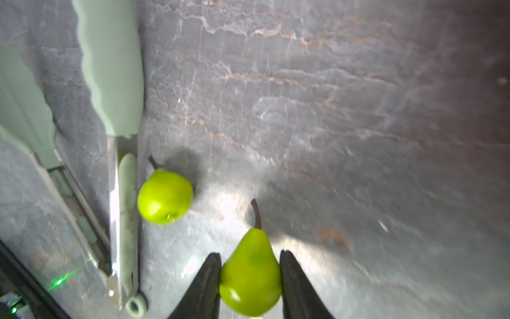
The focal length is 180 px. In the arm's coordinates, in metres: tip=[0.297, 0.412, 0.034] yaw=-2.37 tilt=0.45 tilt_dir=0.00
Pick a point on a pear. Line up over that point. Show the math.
Pear: pixel (250, 276)
Where the gripper would land: (251, 261)
Gap right in the image ~ 0.005 m
Gap up in the image ~ 0.005 m (measured parallel to the ground, though from here the point appears below the landing spot)
Image right, in the arm's axes = (cos(yaw), sin(yaw)) = (cos(-2.37), sin(-2.37)) = (-0.717, -0.697)
Image up, in the arm's axes = (-sin(yaw), cos(yaw)) = (0.697, -0.717)
Move = gap right * image right + gap up * image up = 0.005 * (-0.717, -0.697) + 0.005 * (0.697, -0.717) = (0.000, -0.007) m
New position = tip + move = (0.297, 0.412) + (0.000, -0.007) = (0.297, 0.405) m
Distance to move = sqrt(0.000**2 + (-0.007)**2) = 0.007 m
Lined up before the move (within 0.02 m)? 0.007 < 0.02, so yes
